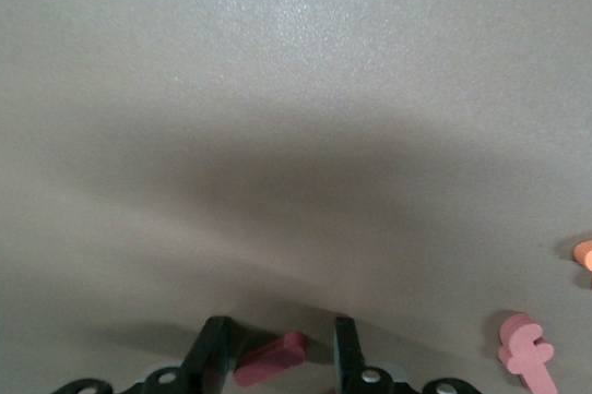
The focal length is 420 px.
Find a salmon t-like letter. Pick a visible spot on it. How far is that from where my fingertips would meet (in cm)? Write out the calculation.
Where the fingertips would meet: pixel (278, 341), depth ≈ 16.4 cm
Salmon t-like letter: pixel (528, 355), depth ≈ 14.7 cm
Ahead = object depth - fingertip depth = 14.7 - 16.4 = -1.7 cm
Right of the fingertips ≈ 8.9 cm
Down from the fingertips ≈ -0.1 cm
Distance = √(ahead² + right² + down²) = √((-1.7)² + 8.9² + (-0.1)²) = 9.1 cm
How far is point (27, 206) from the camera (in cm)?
14.5
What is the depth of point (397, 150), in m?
0.14
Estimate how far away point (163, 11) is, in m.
0.13
